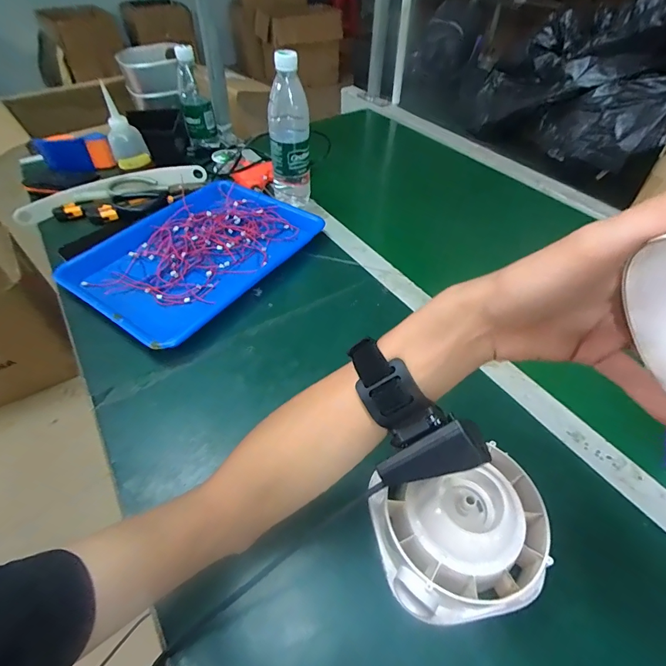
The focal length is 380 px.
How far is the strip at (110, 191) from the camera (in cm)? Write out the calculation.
Edge pixels: (13, 214), (206, 171)
Physical size ≈ 36.2 cm
Size in the image = √((206 − 13)² + (214 − 171)²) = 198 px
Distance from the camera = focal length × physical size ÷ size in the image = 380 × 36.2 ÷ 198 = 69.5 cm
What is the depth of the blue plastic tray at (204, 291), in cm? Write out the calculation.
Edge pixels: (55, 279), (323, 222)
Physical size ≈ 42.5 cm
Size in the image = √((323 − 55)² + (279 − 222)²) = 274 px
Distance from the camera = focal length × physical size ÷ size in the image = 380 × 42.5 ÷ 274 = 58.9 cm
